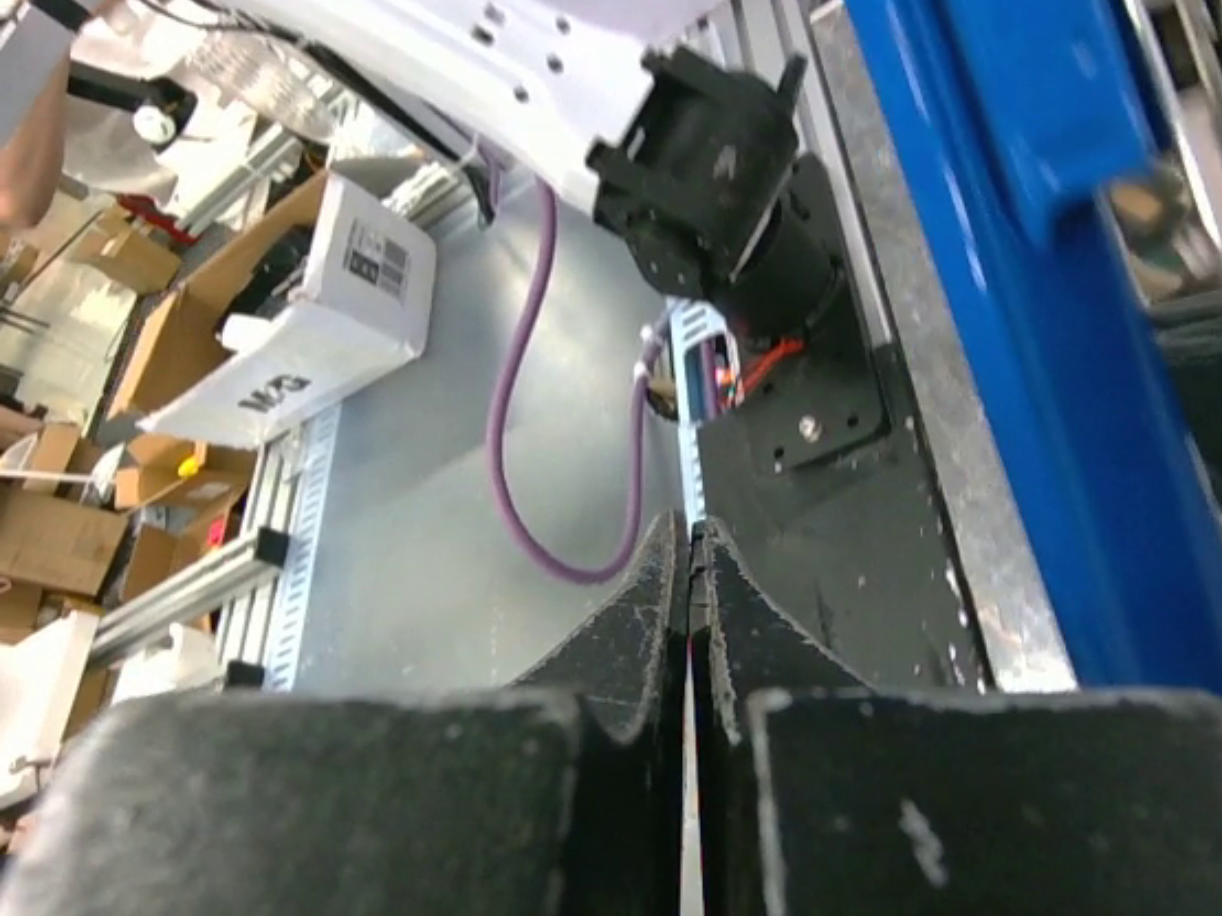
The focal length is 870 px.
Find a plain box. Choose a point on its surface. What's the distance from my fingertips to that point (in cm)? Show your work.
Where the fingertips would meet: pixel (688, 536), depth ≈ 14.9 cm
Plain box: pixel (355, 322), depth ≈ 62.8 cm
Forward = object depth - fingertip depth = 62.8 - 14.9 = 47.9 cm
Right of the fingertips ≈ -25.0 cm
Down from the fingertips ≈ -9.9 cm
Straight-line distance = √(forward² + right² + down²) = √(47.9² + (-25.0)² + (-9.9)²) = 54.9 cm
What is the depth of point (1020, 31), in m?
0.079
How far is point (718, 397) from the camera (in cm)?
47.4
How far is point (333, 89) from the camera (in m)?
0.944
